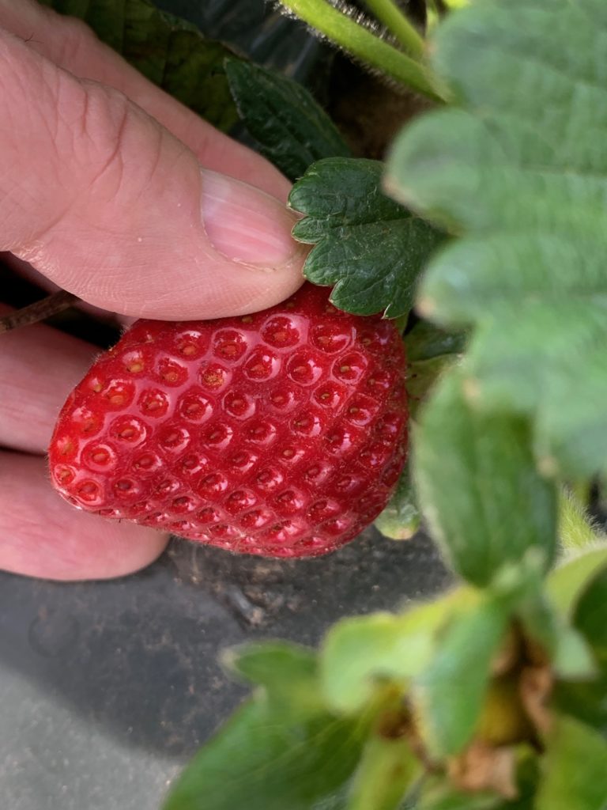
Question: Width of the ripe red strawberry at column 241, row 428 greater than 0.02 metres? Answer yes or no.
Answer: Yes.

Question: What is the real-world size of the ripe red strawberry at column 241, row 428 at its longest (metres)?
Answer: 0.05 metres.

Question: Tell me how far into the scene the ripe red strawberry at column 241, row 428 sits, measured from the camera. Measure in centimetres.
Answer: 17 centimetres.

